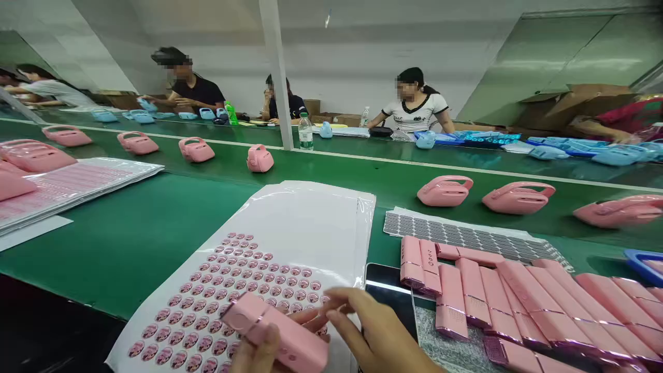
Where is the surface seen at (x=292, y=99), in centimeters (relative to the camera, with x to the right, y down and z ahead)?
(-27.9, -101.6, 136.8)

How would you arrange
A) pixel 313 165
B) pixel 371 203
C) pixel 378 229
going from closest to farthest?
pixel 378 229
pixel 371 203
pixel 313 165

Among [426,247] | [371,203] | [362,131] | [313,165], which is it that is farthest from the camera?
[362,131]

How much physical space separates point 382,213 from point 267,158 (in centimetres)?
47.6

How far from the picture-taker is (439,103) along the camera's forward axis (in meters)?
1.23

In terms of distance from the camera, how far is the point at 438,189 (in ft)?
1.41

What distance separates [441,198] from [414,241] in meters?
0.20

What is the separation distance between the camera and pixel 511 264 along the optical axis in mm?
272

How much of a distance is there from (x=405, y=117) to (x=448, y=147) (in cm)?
51.7

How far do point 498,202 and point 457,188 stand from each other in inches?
5.28

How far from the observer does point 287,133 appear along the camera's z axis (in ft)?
2.50

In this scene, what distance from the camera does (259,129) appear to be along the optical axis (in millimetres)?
1291

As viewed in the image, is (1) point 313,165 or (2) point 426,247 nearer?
(2) point 426,247

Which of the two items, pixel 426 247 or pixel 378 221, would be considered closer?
pixel 426 247

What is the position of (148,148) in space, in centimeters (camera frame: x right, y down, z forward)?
(-82.6, -25.1, 74.4)

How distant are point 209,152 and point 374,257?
32.20 inches

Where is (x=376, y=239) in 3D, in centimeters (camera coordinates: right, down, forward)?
(11.5, 15.2, 36.5)

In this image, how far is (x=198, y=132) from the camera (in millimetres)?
1579

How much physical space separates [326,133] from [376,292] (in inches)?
39.38

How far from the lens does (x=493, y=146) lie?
3.496ft

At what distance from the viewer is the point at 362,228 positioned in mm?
371

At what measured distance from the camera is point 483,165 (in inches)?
38.83

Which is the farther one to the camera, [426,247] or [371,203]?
[371,203]
